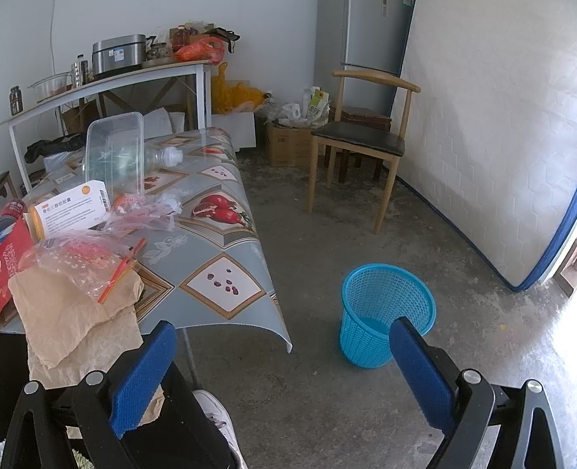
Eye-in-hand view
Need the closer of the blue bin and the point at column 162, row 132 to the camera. the blue bin
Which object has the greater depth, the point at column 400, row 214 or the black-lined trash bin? This image doesn't seem to have a black-lined trash bin in it.
